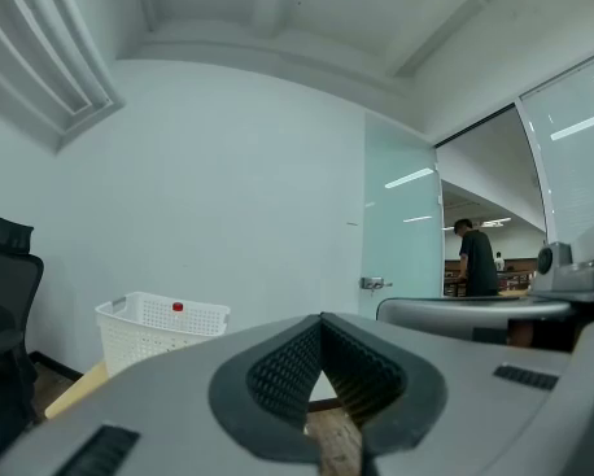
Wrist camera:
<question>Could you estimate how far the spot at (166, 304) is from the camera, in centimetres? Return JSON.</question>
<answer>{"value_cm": 65}</answer>
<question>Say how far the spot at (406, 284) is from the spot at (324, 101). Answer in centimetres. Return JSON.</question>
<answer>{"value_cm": 166}</answer>
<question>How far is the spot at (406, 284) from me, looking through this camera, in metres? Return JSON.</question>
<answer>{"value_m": 1.42}</answer>
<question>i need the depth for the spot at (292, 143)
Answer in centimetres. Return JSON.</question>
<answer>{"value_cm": 130}</answer>
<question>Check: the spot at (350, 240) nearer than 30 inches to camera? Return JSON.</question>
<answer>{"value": false}</answer>
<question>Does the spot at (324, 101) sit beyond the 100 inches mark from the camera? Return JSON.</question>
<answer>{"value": false}</answer>
